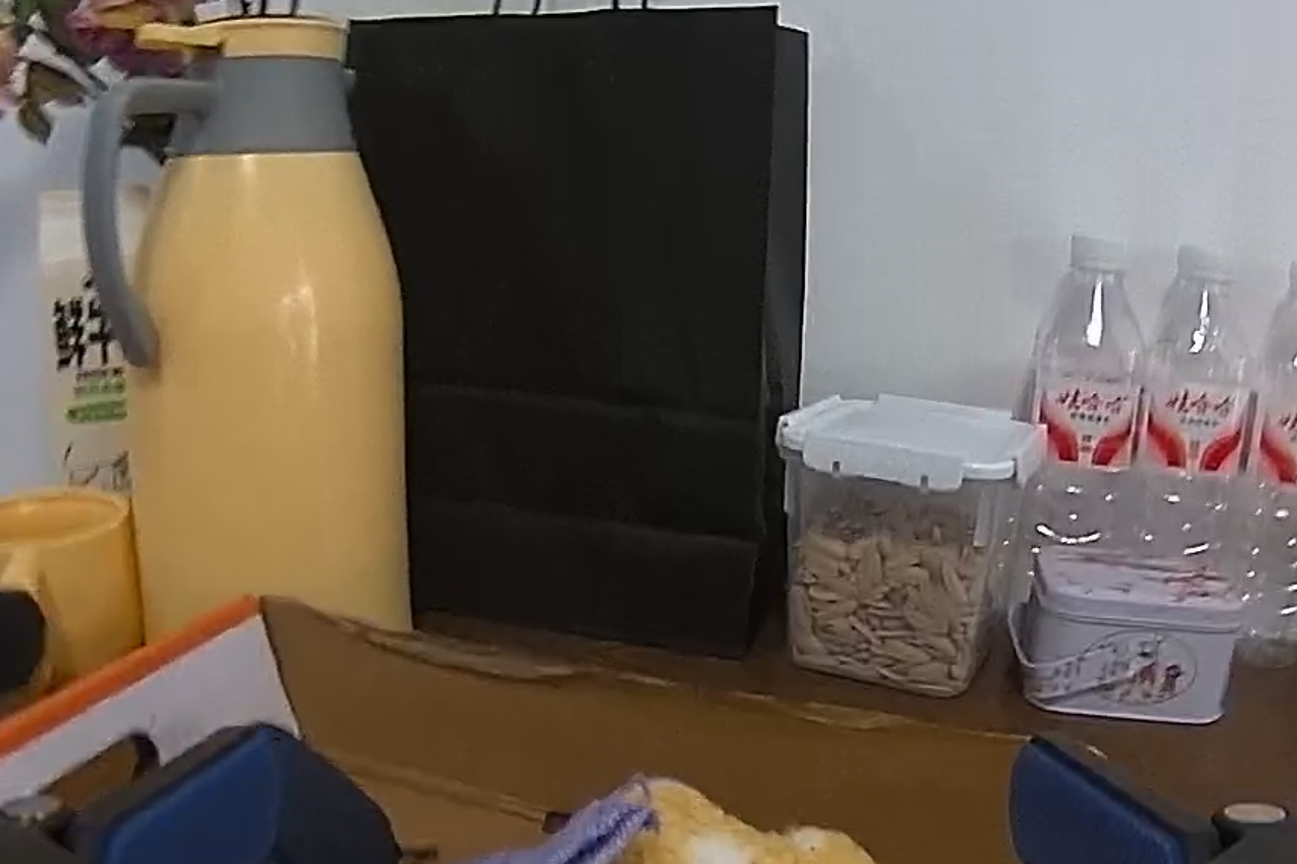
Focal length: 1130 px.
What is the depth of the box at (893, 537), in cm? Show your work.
Physical size ≈ 10.9 cm
Edges: (790, 514), (1008, 563)
Apparent size = √((1008 - 790)² + (563 - 514)²) = 223 px
Distance from the camera = focal length × physical size / apparent size = 1130 × 10.9 / 223 = 55.2 cm
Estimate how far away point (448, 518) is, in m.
0.62
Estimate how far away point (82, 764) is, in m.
0.34
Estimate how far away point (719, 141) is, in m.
0.52
